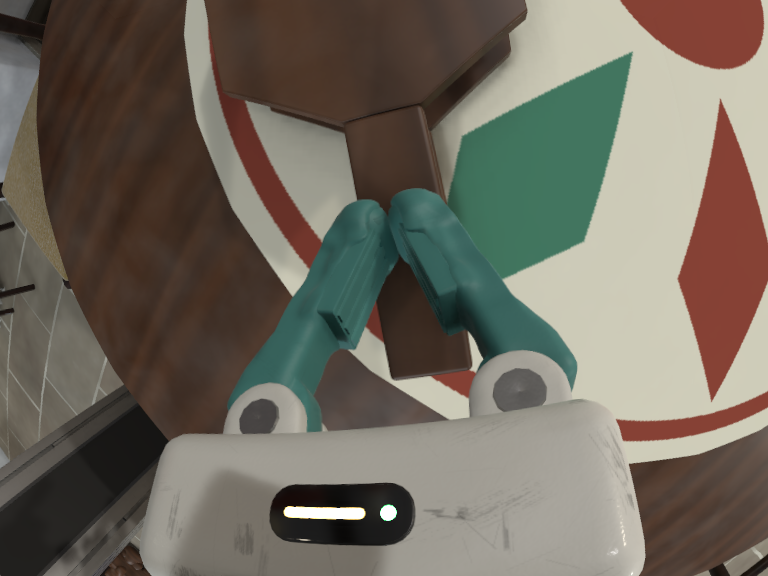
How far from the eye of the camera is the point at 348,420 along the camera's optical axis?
225mm

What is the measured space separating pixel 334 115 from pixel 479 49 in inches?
2.18

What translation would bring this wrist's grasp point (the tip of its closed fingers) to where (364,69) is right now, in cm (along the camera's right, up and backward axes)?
(-1.0, 5.6, -0.3)

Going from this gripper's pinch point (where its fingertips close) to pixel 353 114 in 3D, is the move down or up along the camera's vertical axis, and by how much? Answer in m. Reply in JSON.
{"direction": "up", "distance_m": 0.039}

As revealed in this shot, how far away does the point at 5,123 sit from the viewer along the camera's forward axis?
2.842ft

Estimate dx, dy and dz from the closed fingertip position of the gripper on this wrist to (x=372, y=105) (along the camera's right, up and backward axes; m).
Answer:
(-0.007, 0.041, -0.004)

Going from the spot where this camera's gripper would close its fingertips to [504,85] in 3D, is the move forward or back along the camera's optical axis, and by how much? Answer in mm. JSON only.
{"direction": "forward", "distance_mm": 46}

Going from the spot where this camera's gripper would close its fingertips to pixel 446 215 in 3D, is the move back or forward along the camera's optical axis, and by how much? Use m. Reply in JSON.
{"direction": "back", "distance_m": 0.019}

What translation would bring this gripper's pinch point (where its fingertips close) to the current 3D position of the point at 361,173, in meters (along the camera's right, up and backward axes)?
(-0.011, 0.017, -0.006)

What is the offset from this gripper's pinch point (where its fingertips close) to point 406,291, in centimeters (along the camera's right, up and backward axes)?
(0.4, -2.1, -0.6)

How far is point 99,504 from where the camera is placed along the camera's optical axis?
45.7 centimetres

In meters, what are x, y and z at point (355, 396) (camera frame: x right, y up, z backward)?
(-0.016, -0.062, -0.220)

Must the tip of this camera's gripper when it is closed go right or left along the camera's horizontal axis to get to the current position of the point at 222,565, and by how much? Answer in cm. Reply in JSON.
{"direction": "left", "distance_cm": 2.4}

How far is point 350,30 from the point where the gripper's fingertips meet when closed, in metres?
0.07

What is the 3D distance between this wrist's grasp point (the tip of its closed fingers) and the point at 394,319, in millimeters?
32

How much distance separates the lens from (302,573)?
39 mm

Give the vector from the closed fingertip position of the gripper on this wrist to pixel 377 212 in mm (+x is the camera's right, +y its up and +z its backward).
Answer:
(-5, 1, 12)

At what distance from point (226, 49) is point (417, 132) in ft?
0.29

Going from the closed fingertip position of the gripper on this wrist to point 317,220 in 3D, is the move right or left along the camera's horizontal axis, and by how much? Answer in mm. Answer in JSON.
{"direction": "left", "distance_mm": 37}

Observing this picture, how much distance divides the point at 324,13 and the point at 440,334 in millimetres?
126
